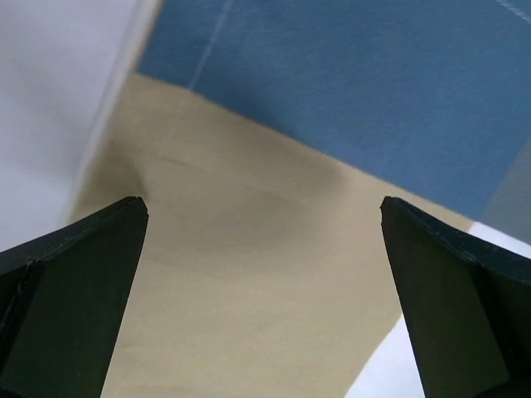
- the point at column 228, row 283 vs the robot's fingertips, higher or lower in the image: lower
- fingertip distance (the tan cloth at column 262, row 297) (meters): 0.066
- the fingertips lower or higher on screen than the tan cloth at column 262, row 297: higher
